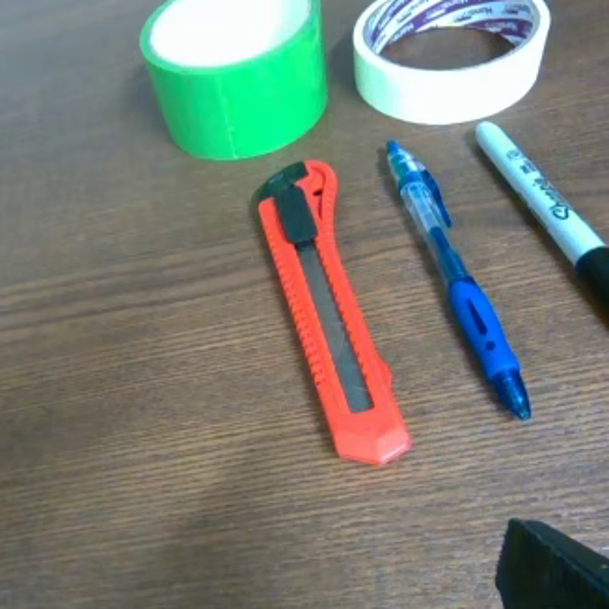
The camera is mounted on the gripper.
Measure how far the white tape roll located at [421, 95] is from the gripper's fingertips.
roughly 25.7 cm
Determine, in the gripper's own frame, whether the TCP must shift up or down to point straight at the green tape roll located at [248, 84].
In the gripper frame, pointing straight at the green tape roll located at [248, 84] requires the gripper to move up.
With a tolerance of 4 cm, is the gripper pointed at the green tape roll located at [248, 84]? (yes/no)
no
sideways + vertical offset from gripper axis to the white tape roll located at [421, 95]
The sideways and vertical offset from the gripper's axis to the white tape roll located at [421, 95] is 9.5 cm to the right and 5.3 cm up.
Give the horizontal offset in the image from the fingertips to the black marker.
Roughly 13.8 cm to the right for the black marker.
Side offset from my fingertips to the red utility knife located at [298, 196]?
It's 3.5 cm to the right.
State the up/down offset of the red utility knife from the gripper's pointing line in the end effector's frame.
Shift 1.3 cm up to line up.
